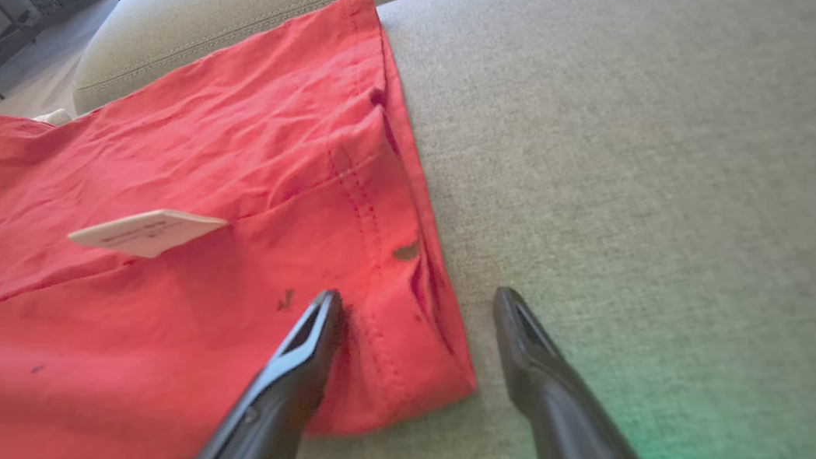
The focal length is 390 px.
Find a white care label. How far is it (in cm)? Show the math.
Location: (145, 234)
Opposite edges: (93, 247), (221, 219)
Span in pixels = sqrt((221 - 93)**2 + (247 - 219)**2) = 131 px
True span ~ 4.4 cm
Depth = focal length * true span / span in pixels = 390 * 4.4 / 131 = 13.1 cm
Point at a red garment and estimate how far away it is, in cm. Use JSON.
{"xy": [93, 349], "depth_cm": 12.3}
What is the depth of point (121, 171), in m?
0.175
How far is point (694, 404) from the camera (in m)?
0.083
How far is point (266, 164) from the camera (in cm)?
14.4
